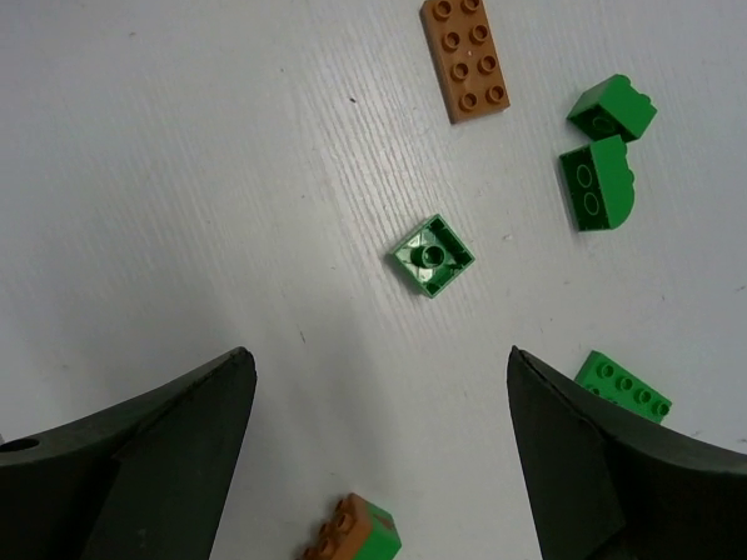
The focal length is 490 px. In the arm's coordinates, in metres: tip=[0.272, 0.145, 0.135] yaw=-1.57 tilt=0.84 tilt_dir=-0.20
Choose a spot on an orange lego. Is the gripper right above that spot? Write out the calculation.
Orange lego: pixel (457, 24)
Going straight down, the gripper lands at: (341, 321)
Offset right in the picture ≈ 0.059 m
Offset up in the picture ≈ 0.159 m
Picture right, in the arm's axes = (cos(yaw), sin(yaw)) = (cos(-1.57), sin(-1.57)) = (0.001, -1.000)
Picture up, in the arm's axes = (-sin(yaw), cos(yaw)) = (1.000, 0.001)
Move = offset right · picture right + offset up · picture up = 0.059 · (0.001, -1.000) + 0.159 · (1.000, 0.001) = (0.159, -0.059) m
New position = tip + move = (0.272, 0.145) + (0.159, -0.059) = (0.431, 0.086) m
Length of the move = √(0.159² + (-0.059)²) = 0.170 m
Lined up (within 0.02 m)? 0.170 ≥ 0.02, so no
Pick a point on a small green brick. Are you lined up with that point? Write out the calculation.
Small green brick: pixel (598, 179)
Going straight down, the gripper lands at: (341, 321)
Offset right in the picture ≈ 0.132 m
Offset up in the picture ≈ 0.077 m
Picture right, in the arm's axes = (cos(yaw), sin(yaw)) = (cos(-1.57), sin(-1.57)) = (0.001, -1.000)
Picture up, in the arm's axes = (-sin(yaw), cos(yaw)) = (1.000, 0.001)
Move = offset right · picture right + offset up · picture up = 0.132 · (0.001, -1.000) + 0.077 · (1.000, 0.001) = (0.077, -0.132) m
New position = tip + move = (0.272, 0.145) + (0.077, -0.132) = (0.349, 0.013) m
Length of the move = √(0.077² + (-0.132)²) = 0.153 m
Lined up (within 0.02 m)? 0.153 ≥ 0.02, so no
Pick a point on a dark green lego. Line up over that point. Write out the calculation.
Dark green lego: pixel (602, 376)
Going straight down, the gripper lands at: (341, 321)
Offset right in the picture ≈ 0.155 m
Offset up in the picture ≈ -0.034 m
Picture right, in the arm's axes = (cos(yaw), sin(yaw)) = (cos(-1.57), sin(-1.57)) = (0.001, -1.000)
Picture up, in the arm's axes = (-sin(yaw), cos(yaw)) = (1.000, 0.001)
Move = offset right · picture right + offset up · picture up = 0.155 · (0.001, -1.000) + (-0.034) · (1.000, 0.001) = (-0.034, -0.155) m
New position = tip + move = (0.272, 0.145) + (-0.034, -0.155) = (0.238, -0.010) m
Length of the move = √((-0.034)² + (-0.155)²) = 0.159 m
Lined up to begin with (within 0.02 m)? 0.159 ≥ 0.02, so no
